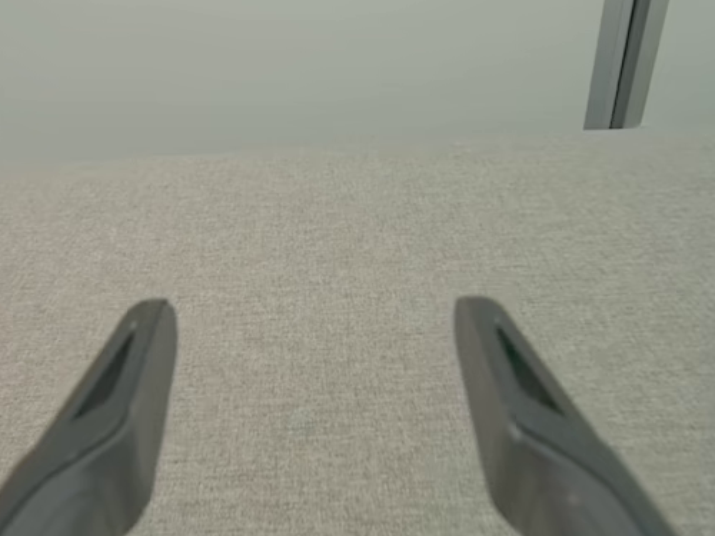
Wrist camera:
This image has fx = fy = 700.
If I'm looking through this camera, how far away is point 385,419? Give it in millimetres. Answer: 232 millimetres
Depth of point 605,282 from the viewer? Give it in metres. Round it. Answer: 0.29 metres
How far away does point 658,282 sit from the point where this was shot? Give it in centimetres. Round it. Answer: 29 centimetres
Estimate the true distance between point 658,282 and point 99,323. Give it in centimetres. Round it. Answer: 23 centimetres
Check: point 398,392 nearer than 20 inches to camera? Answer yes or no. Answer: yes
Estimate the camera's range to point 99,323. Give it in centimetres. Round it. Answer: 28 centimetres
